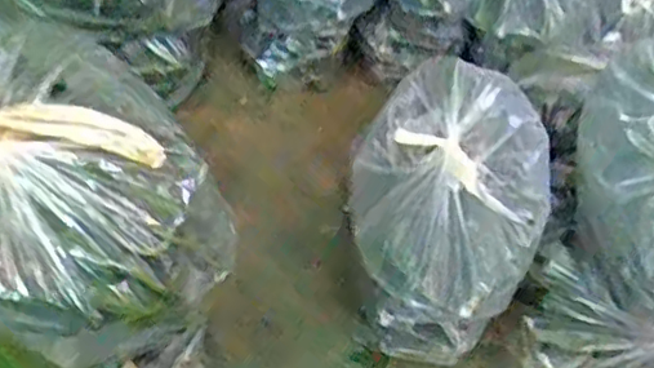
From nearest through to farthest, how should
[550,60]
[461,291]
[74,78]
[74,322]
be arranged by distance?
[74,322]
[74,78]
[461,291]
[550,60]

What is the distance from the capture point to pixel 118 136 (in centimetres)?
56.0

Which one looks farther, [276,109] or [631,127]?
[276,109]

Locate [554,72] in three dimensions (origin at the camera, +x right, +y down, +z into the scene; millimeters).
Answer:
(338, -165, 1110)

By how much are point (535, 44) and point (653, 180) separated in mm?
409

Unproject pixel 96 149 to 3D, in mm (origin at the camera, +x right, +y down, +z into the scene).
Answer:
(-174, -26, 553)

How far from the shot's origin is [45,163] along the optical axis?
534 millimetres

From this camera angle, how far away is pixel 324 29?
1.138 m

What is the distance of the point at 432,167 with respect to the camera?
83.0 cm

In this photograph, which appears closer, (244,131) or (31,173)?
(31,173)

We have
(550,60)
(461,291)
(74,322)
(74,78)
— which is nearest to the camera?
(74,322)

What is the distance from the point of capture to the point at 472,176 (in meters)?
0.814

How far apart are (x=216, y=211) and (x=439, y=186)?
29.8cm

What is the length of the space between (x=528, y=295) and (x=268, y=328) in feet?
1.055

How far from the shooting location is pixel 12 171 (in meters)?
0.524

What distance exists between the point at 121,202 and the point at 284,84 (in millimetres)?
688

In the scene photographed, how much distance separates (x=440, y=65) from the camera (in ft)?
2.958

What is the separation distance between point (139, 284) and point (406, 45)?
2.508ft

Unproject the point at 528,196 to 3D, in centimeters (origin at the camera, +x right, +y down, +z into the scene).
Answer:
(22.5, 1.5, 82.6)

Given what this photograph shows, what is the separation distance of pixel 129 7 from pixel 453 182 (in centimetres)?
48.8

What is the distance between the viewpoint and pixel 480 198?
31.82 inches

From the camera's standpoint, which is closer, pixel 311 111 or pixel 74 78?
pixel 74 78

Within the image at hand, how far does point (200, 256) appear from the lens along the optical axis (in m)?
0.600
